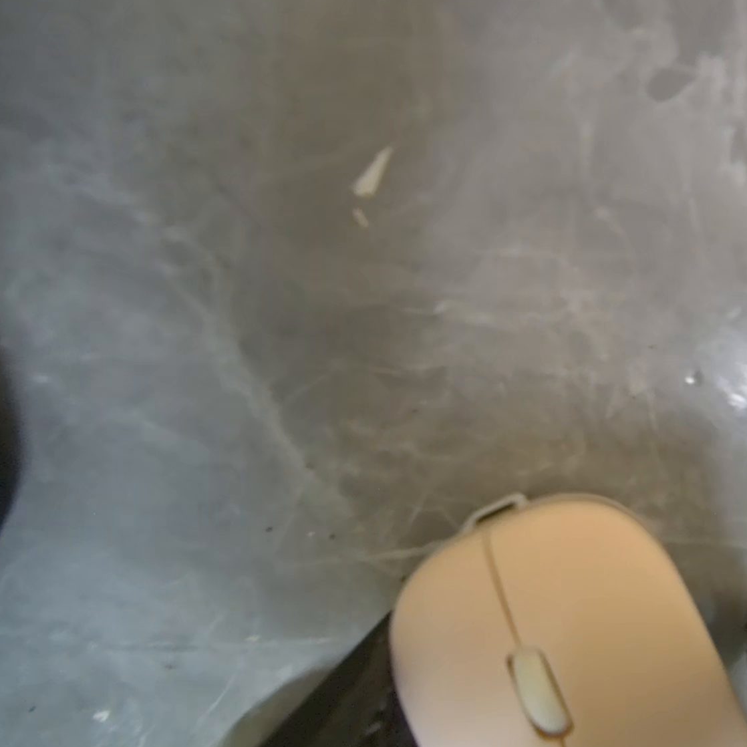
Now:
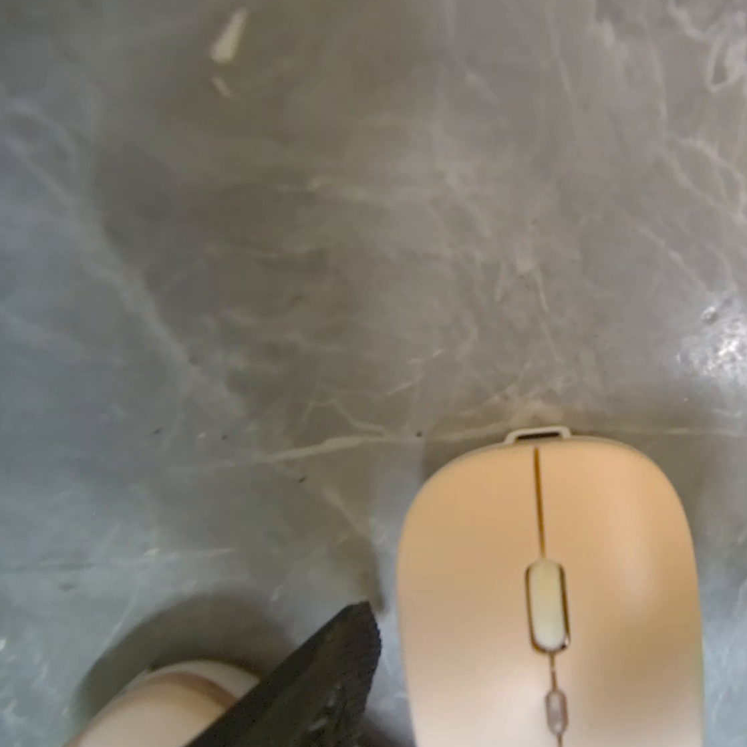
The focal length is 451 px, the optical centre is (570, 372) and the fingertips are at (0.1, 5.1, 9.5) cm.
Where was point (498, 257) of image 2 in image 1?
[612, 378]
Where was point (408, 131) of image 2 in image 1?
[535, 260]
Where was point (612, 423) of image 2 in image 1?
[711, 537]
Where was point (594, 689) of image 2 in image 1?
out of view
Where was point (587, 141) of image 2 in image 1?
[710, 273]
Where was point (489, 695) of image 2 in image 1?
out of view
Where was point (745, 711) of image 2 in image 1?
out of view
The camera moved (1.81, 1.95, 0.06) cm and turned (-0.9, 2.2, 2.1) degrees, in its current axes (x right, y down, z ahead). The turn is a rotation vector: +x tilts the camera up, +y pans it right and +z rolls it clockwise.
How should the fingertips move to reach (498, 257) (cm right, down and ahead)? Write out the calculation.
In image 1: (612, 378)
Lens distortion: small
Corrected for the turn = (612, 378) rotated by (0.9, -2.2, -2.1) degrees = (595, 370)
Shift in y = 370 - 257 = 113 px
Pixels from centre = 370 - 372 = -2 px
Depth = (focal length * move down - pixels from centre * move ahead) / shift = (451 * 1.95 - (-2) * 0.06) / 113 = (879.45 - (-0.12)) / 113 = 879.57 / 113 = 7.8 cm
Right of the camera = (x - centre x) * depth / focal length = (498 - 570) * 7.8 / 451 = -1.2 cm
Down from the camera = (y - centre y) * depth / focal length = (257 - 372) * 7.8 / 451 = -2.0 cm
Offset = (right, down, depth) - fingertips = (-1.2, -2.0, 7.8) - (0.1, 5.1, 9.5) = (-1.3, -7.1, -1.7) cm
Between the fingers? no
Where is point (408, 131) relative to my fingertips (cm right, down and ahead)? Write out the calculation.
In image 1: (535, 260)
Lens distortion: small
Corrected for the turn = (535, 260) rotated by (0.9, -2.2, -2.1) degrees = (513, 254)
Shift in y = 254 - 131 = 123 px
Pixels from centre = 254 - 372 = -118 px
Depth = (focal length * move down - pixels from centre * move ahead) / shift = (451 * 1.95 - (-118) * 0.06) / 123 = (879.45 - (-7.08)) / 123 = 886.53 / 123 = 7.2 cm
Right of the camera ≈ -2.6 cm
Down from the camera ≈ -3.6 cm
Offset = (right, down, depth) - fingertips = (-2.6, -3.6, 7.2) - (0.1, 5.1, 9.5) = (-2.7, -8.7, -2.3) cm
Between the fingers? no
